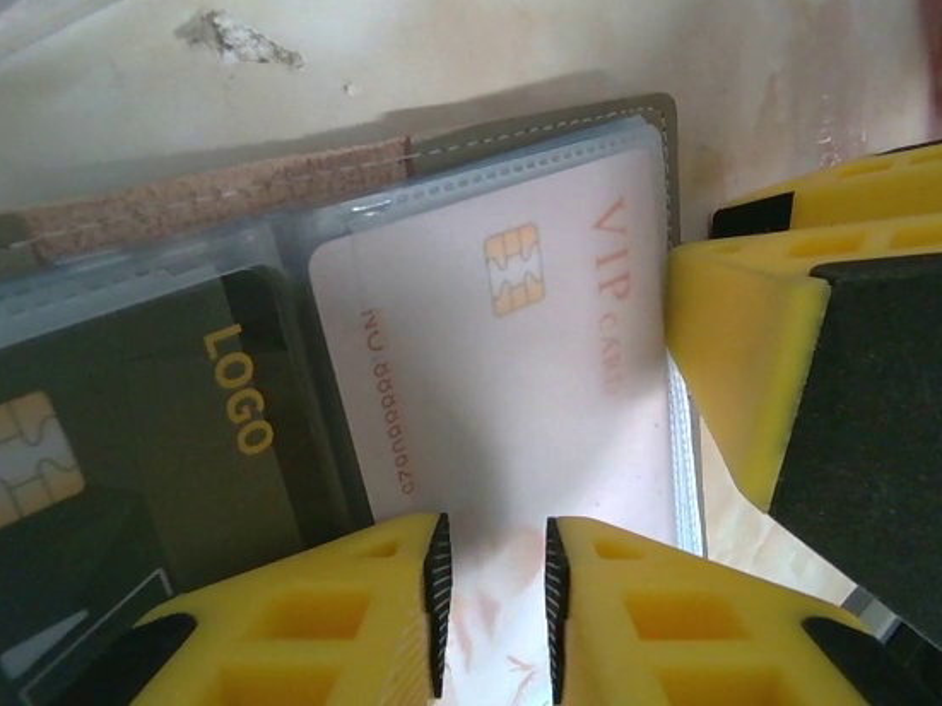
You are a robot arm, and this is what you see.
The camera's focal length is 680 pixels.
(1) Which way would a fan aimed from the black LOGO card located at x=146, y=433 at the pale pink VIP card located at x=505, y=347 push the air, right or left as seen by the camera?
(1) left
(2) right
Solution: 2
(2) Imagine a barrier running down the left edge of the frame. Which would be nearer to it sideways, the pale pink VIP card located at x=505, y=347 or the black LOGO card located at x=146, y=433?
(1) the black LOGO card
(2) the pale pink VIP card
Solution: 1
